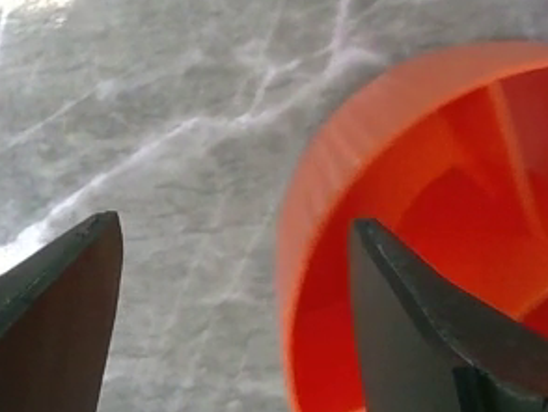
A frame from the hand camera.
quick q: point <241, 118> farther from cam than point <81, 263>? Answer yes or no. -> yes
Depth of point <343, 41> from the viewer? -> 264 millimeters
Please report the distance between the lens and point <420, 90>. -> 195 millimeters
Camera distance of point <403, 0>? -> 261 millimeters
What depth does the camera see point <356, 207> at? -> 261 millimeters
